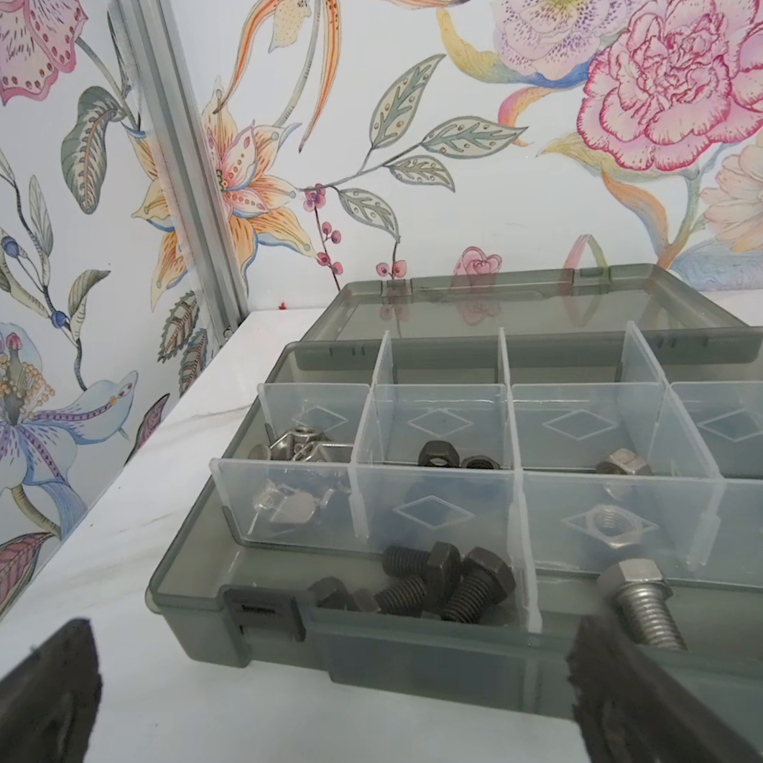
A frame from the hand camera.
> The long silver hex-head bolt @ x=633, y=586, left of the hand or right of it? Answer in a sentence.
The side of the gripper that the long silver hex-head bolt @ x=633, y=586 is on is the right.
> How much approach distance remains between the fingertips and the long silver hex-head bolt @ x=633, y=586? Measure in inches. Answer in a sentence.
Depth-wise, along the approach, the long silver hex-head bolt @ x=633, y=586 lies in front of the fingers by 3.0 inches.
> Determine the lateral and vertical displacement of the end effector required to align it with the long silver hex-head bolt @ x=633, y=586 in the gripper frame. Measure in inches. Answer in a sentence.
To center the long silver hex-head bolt @ x=633, y=586 on the tool axis, the gripper moves 4.8 inches to the right and 2.9 inches down.
